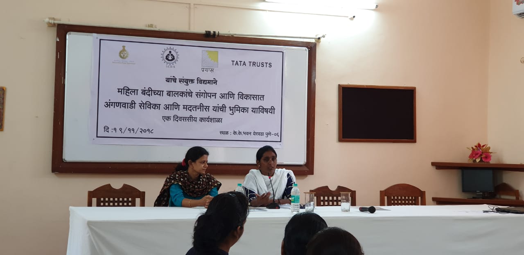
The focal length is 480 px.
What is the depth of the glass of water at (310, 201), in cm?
334.8
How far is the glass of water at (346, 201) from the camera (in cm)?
332.4
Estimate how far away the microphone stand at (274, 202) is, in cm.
345.3
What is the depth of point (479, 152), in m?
4.961
